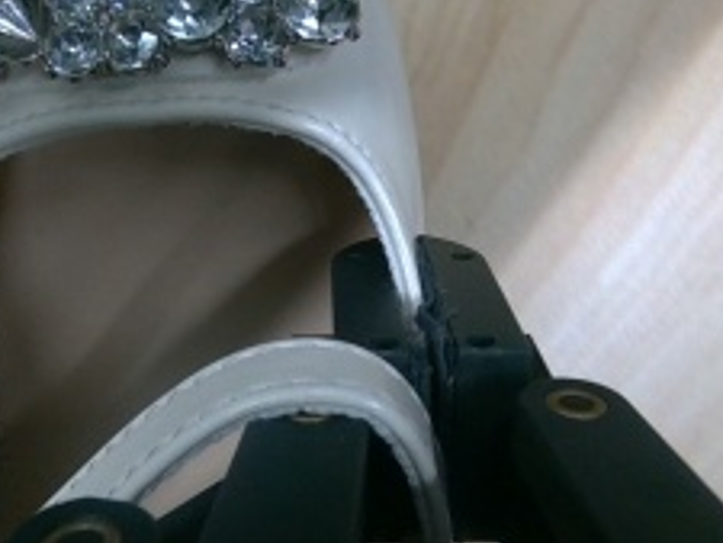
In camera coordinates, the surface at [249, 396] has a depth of 8.0cm.
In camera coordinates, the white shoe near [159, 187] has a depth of 16.3cm.
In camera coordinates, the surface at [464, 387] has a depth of 8.5cm.
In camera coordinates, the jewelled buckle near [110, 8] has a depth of 10.0cm.
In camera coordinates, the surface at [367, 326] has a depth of 9.6cm.
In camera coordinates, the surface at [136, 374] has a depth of 16.1cm.
